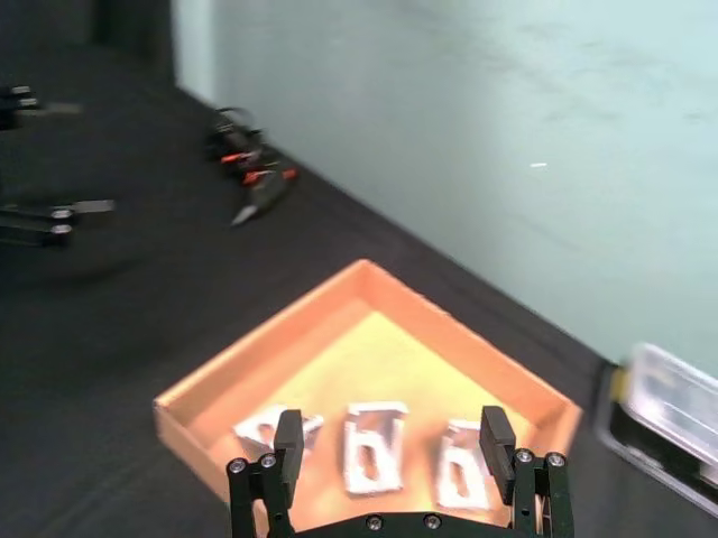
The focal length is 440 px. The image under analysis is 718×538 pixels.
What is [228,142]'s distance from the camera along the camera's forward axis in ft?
1.57

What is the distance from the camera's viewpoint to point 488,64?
637mm

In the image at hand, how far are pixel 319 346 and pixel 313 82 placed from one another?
0.65 meters

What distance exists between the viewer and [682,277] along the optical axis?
0.60 m

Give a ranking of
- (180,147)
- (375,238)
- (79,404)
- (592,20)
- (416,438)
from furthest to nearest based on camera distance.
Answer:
(592,20) → (180,147) → (375,238) → (416,438) → (79,404)

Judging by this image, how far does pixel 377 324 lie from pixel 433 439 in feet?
0.35

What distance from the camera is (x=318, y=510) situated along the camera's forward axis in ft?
0.84

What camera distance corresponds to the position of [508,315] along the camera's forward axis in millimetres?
438

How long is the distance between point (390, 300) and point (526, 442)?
0.496ft

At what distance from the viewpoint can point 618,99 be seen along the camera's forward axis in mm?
560

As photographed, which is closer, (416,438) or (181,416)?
(181,416)

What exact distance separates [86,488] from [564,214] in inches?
25.72

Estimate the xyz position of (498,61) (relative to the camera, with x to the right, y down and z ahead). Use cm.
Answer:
(20.1, -29.9, 62.8)

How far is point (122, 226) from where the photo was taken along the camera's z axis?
1.277 feet

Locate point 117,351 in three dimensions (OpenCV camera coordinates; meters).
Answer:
(-0.164, 0.056, 0.300)

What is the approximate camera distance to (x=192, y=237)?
404 mm

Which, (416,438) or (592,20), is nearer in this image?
(416,438)

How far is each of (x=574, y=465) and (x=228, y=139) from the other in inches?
17.49

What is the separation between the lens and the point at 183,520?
0.776 ft

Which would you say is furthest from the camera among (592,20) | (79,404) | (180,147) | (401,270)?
(592,20)

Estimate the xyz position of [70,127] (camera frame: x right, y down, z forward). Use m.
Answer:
(-0.316, -0.157, 0.480)

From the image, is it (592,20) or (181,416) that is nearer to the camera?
(181,416)

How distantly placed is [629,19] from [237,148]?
1.598ft
